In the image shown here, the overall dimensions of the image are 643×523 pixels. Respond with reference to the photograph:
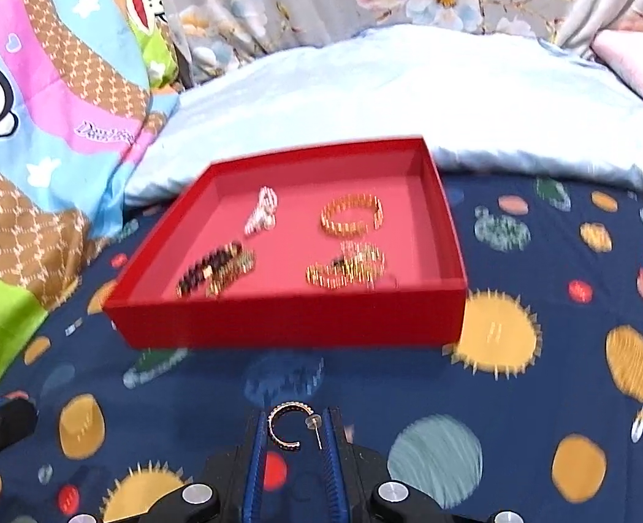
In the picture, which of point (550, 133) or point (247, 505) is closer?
point (247, 505)

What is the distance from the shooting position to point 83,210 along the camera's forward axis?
405 millimetres

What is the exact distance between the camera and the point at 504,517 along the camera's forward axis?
0.06 m

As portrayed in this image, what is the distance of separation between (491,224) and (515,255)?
0.159 ft

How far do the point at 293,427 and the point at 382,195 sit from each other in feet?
0.84

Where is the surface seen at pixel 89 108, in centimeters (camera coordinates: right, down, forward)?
(-40.9, -30.0, 56.2)

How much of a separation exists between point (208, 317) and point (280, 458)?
97mm

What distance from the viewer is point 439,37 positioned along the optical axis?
2.965 ft

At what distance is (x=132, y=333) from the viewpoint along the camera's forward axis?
25.1 centimetres

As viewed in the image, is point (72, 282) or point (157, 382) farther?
point (72, 282)

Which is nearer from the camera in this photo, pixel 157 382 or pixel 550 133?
pixel 157 382

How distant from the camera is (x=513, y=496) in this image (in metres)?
0.14

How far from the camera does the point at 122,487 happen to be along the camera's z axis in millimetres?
173

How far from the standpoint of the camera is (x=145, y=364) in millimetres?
248

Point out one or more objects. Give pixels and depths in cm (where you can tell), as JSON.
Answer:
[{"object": "beaded hoop", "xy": [290, 426]}, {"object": "red tray", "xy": [293, 324], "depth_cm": 22.1}]

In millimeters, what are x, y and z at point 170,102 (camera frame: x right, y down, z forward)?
(-323, -366, 748)

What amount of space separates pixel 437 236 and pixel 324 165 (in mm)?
165

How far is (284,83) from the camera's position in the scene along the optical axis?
776mm
